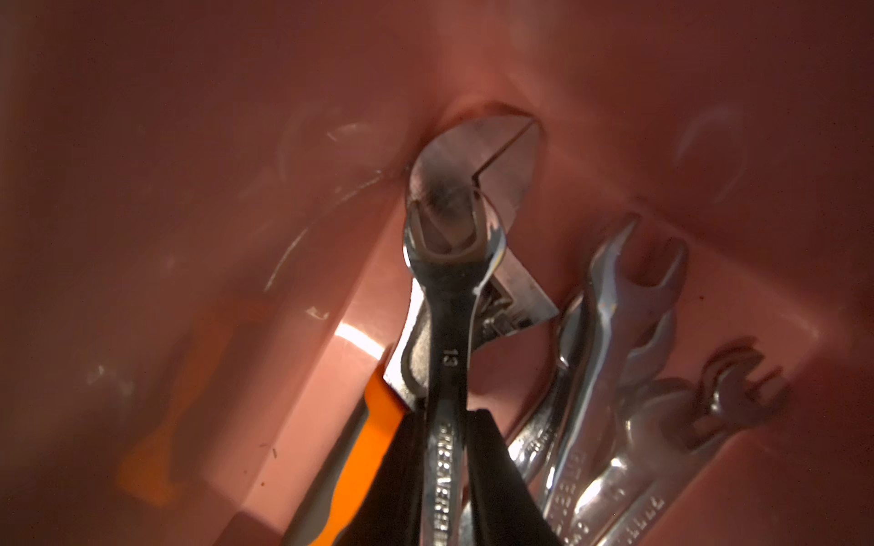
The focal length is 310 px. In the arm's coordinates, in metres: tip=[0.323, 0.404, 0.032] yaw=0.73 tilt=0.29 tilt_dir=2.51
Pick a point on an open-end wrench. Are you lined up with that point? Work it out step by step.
Open-end wrench: at (739, 406)
Going straight down, the gripper lands at: (450, 444)
Error right in the image ≈ 0.093 m
Error up in the image ≈ 0.008 m
Image right, in the arm's axes = (cos(yaw), sin(yaw)) = (cos(0.73), sin(0.73)) = (0.745, 0.667)
Image up, in the arm's axes = (-sin(yaw), cos(yaw)) = (-0.667, 0.745)
Move = error right · image right + error up · image up = 0.093 · (0.745, 0.667) + 0.008 · (-0.667, 0.745) = (0.064, 0.068) m
Goal = tip + move = (0.323, 0.404) + (0.064, 0.068) = (0.387, 0.472) m
Distance to move = √(0.064² + 0.068²) = 0.093 m
Lined up (within 0.02 m)? 0.093 ≥ 0.02, so no
